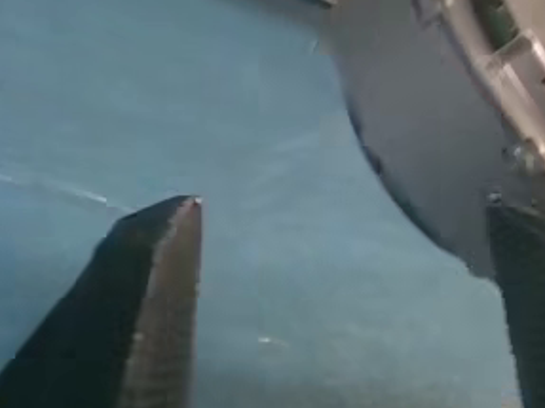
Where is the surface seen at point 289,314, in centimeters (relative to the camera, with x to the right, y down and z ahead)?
(0.8, 5.1, 35.3)

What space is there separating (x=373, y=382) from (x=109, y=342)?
297mm

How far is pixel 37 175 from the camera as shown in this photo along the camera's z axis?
31.2 cm

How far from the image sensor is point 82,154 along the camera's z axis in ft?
1.129

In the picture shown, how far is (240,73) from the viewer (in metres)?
0.518

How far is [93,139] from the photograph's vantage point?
358 millimetres

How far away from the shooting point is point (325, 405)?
31.9 centimetres

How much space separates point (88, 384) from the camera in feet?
0.221

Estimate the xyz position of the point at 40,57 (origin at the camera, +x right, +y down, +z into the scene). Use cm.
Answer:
(-11.8, -7.5, 37.8)

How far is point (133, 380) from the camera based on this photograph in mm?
68

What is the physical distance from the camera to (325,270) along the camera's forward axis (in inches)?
15.74

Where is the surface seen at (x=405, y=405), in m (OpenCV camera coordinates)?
(0.062, 0.094, 0.355)

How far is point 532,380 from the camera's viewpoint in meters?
0.090
